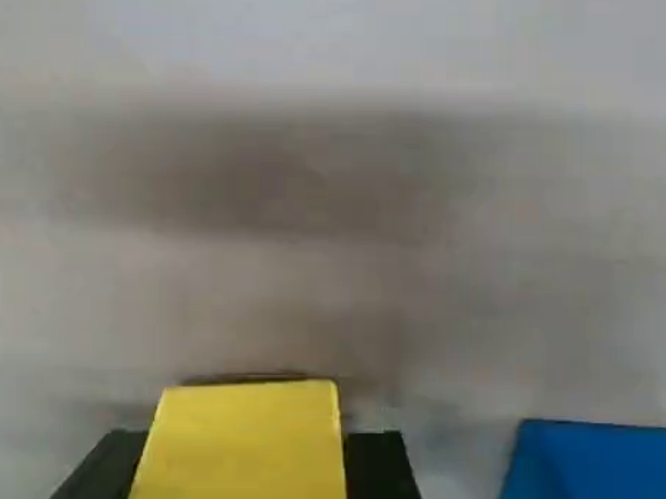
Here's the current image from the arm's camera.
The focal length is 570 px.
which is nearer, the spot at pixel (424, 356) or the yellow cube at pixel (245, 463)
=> the yellow cube at pixel (245, 463)
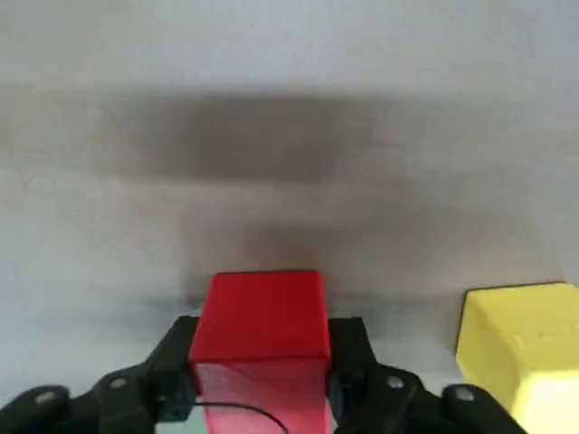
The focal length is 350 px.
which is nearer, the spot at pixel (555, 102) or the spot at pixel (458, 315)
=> the spot at pixel (555, 102)
